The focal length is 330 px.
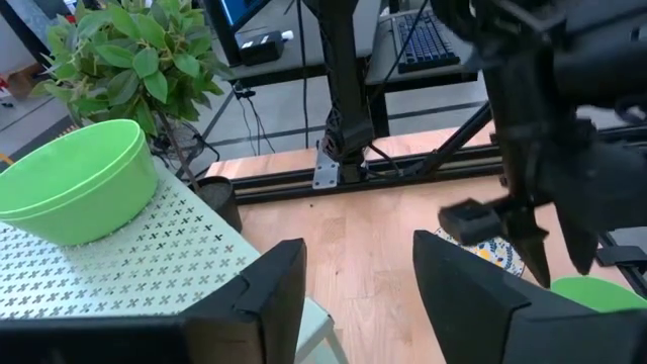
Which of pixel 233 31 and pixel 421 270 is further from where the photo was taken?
pixel 233 31

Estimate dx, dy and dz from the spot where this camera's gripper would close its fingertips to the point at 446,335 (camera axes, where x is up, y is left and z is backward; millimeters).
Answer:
(-19, -21, 26)

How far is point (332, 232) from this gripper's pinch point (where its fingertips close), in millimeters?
510

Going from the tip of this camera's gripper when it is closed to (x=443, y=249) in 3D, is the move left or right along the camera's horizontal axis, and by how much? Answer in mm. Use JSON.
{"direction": "right", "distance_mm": 21}

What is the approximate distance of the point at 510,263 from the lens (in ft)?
1.450

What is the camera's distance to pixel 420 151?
73.5cm

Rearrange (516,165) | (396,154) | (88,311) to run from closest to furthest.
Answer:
(88,311), (516,165), (396,154)

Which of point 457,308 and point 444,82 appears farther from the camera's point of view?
point 444,82

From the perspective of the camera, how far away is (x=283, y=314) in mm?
74

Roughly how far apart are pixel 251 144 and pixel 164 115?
194.7 cm

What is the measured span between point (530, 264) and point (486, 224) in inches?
2.34

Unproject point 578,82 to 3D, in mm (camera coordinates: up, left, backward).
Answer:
(66, -163, -209)

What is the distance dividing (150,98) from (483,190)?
1.850 ft

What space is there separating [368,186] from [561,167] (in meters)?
0.445

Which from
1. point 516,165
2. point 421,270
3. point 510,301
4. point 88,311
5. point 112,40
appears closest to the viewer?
point 510,301

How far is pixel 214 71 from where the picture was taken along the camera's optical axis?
1.517 ft

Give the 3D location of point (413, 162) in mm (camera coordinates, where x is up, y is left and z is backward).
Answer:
(48, -185, -690)

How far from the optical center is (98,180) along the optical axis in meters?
0.227

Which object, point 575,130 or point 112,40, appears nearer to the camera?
point 575,130

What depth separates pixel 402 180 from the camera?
2.169 ft

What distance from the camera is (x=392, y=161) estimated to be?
0.688m

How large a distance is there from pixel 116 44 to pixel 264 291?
0.419 metres

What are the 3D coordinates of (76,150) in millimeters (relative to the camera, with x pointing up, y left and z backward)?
(33, 232, -301)

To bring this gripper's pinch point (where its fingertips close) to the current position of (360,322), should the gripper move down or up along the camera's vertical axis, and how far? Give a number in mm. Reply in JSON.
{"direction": "down", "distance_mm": 178}

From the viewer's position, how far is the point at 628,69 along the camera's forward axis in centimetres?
18.4

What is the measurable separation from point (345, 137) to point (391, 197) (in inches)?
6.61

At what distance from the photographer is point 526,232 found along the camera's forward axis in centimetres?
27.6
